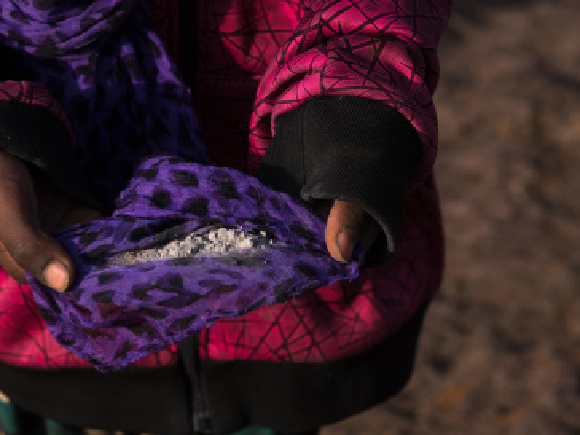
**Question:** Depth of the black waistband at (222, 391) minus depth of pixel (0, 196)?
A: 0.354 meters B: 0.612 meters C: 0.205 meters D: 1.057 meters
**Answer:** C: 0.205 meters

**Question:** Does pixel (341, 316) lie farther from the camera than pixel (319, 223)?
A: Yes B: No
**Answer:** A: Yes

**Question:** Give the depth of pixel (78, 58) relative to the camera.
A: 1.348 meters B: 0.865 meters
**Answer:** B: 0.865 meters

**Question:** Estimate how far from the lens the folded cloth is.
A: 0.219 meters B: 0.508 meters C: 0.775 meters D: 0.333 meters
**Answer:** C: 0.775 meters

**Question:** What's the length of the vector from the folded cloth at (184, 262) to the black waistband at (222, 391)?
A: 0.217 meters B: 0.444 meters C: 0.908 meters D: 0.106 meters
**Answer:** A: 0.217 meters

